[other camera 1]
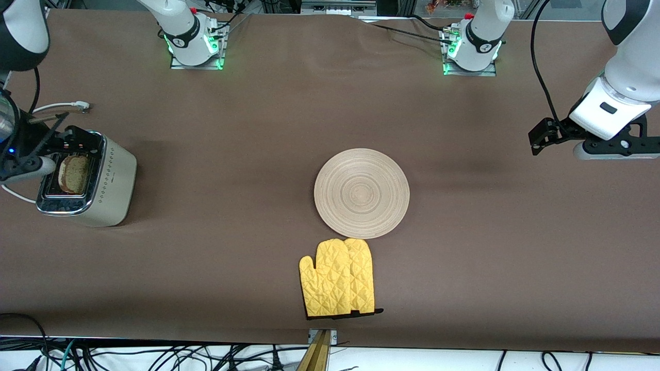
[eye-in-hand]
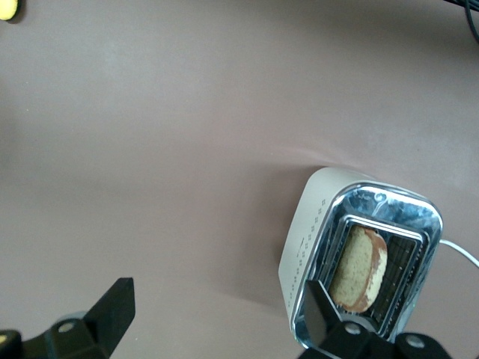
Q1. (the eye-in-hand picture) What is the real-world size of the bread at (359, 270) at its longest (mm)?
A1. About 102 millimeters.

